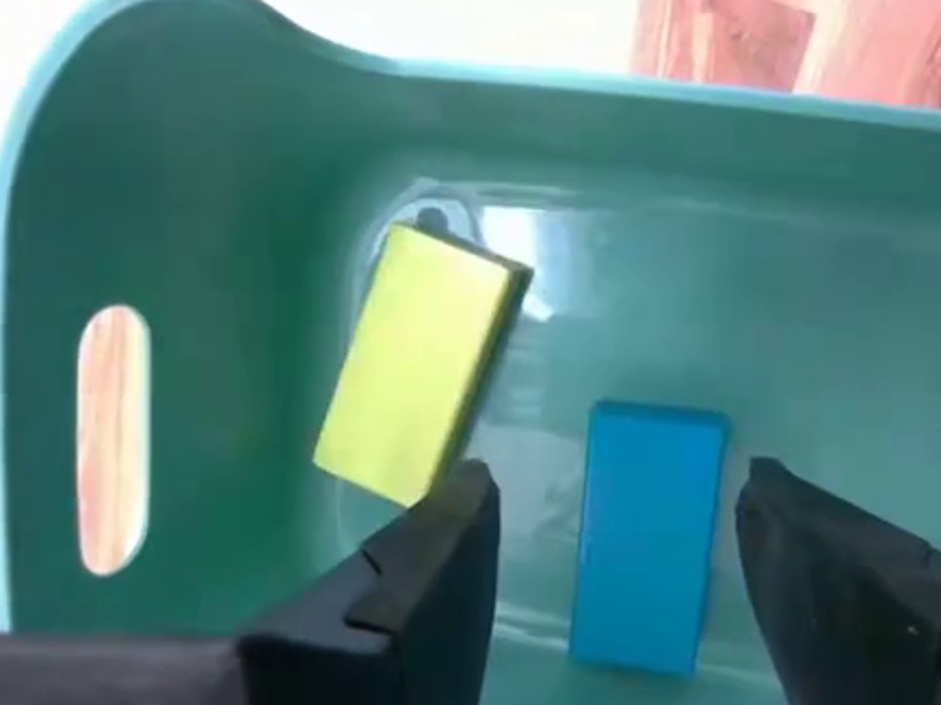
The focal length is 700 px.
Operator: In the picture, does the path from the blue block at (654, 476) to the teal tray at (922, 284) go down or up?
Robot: up
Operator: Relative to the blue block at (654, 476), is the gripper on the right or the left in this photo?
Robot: left
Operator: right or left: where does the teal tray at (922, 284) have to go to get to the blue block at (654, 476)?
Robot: left
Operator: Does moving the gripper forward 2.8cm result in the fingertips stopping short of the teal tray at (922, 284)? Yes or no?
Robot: yes
